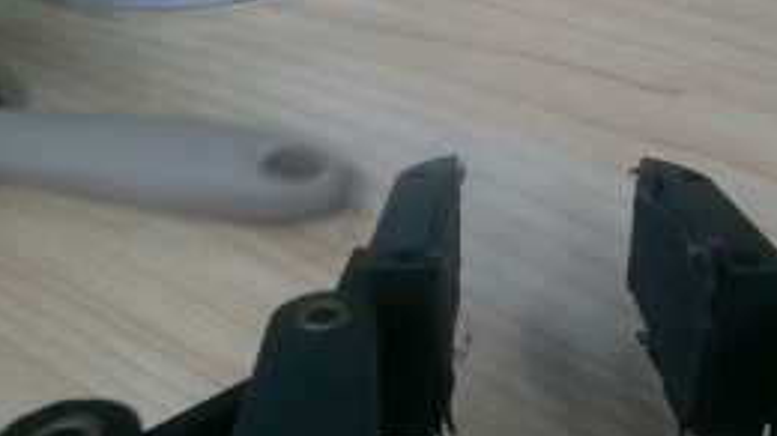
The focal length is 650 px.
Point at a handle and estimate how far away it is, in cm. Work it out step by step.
Pixel: (186, 165)
Endpoints: (119, 202), (129, 113)
Span in the image = √((129 - 119)² + (202 - 113)²) = 90 px
True span ≈ 2.1 cm
Depth = focal length × true span / span in the image = 650 × 2.1 / 90 = 15.2 cm
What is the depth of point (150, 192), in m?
0.143
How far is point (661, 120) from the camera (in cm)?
15.6
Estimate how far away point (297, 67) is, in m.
0.177
